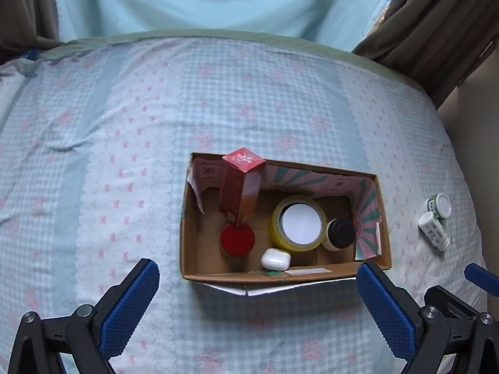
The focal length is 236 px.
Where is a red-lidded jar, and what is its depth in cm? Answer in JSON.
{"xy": [236, 239], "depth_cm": 34.5}
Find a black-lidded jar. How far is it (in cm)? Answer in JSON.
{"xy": [340, 234], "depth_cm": 37.6}
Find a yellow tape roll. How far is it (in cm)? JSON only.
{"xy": [300, 224], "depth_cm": 37.7}
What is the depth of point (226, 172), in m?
0.303
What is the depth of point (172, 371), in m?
0.280
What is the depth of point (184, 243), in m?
0.274
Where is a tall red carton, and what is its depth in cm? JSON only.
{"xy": [240, 187], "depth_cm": 29.8}
